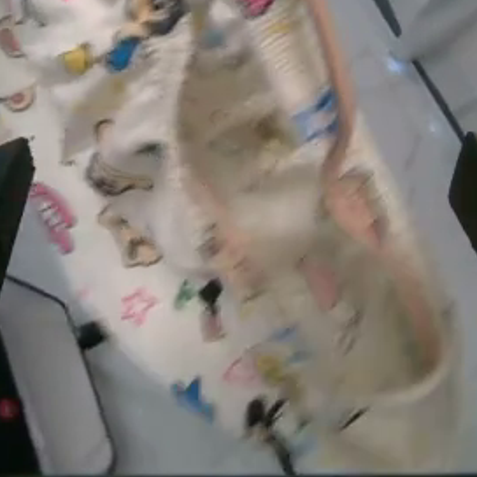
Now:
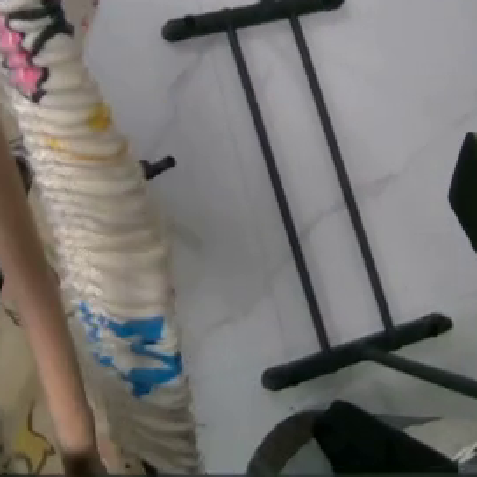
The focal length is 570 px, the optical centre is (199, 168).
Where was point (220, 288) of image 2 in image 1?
[185, 451]
